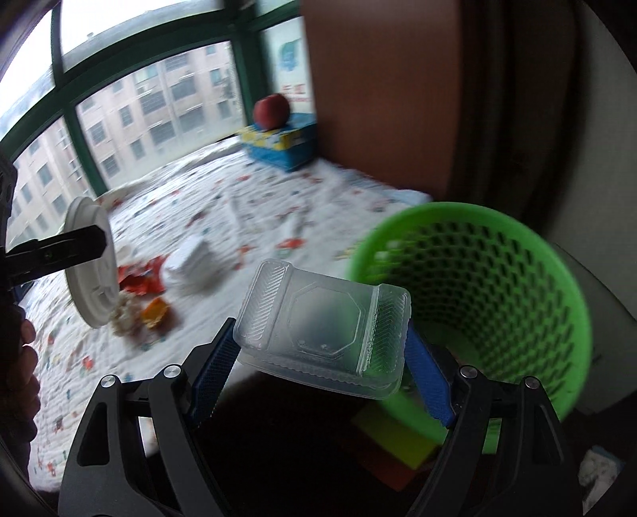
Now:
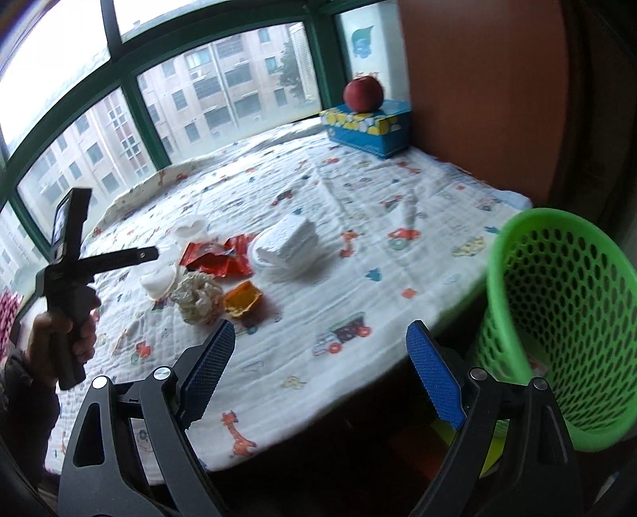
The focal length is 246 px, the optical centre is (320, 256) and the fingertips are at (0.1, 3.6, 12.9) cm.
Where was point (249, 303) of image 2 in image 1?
[159, 316]
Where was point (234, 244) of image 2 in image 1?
[152, 265]
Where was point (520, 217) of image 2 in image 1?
[402, 214]
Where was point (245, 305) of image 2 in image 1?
[156, 317]
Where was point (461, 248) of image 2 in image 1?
[343, 251]
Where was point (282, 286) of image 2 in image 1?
[187, 299]
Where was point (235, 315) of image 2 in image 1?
[150, 327]
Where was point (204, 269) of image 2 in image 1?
[128, 289]
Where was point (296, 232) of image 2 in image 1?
[192, 252]
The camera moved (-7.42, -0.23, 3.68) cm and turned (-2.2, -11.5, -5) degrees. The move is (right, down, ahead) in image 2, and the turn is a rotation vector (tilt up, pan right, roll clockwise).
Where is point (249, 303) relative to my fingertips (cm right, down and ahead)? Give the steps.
Match in image 1: (159, 316)
Lens distortion: too large to triangulate
Depth ≈ 25.4 cm
Right of the camera ≈ -7.7 cm
Down from the camera ≈ 5.1 cm
Offset = (right, down, depth) - fingertips = (-7.7, 5.1, 25.4) - (0.1, 3.6, 12.9) = (-7.8, 1.5, 12.5) cm
Between the fingers? no
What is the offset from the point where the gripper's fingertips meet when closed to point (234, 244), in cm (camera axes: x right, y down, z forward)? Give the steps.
Match in image 1: (152, 265)
Lens distortion: too large to triangulate
Depth ≈ 32.8 cm
Right of the camera ≈ -12.0 cm
Down from the camera ≈ -1.7 cm
Offset = (right, down, depth) - fingertips = (-12.0, -1.7, 32.8) - (0.1, 3.6, 12.9) = (-12.1, -5.3, 19.9) cm
Between the fingers? no
